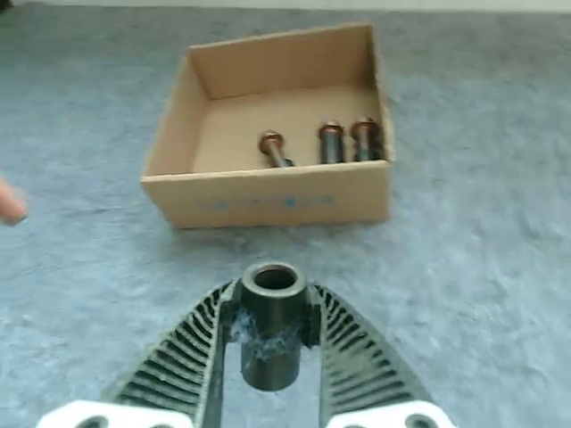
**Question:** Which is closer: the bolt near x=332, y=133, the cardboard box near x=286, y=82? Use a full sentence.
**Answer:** Of the bolt near x=332, y=133 and the cardboard box near x=286, y=82, nearest the camera position is the bolt.

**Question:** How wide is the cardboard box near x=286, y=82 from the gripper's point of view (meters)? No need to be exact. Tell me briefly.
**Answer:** The cardboard box near x=286, y=82 is approximately 0.16 m in width.

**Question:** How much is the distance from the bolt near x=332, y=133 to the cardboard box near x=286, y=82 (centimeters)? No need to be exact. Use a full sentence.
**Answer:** Taking depth into account, the bolt near x=332, y=133 and the cardboard box near x=286, y=82 are 8 cm apart.

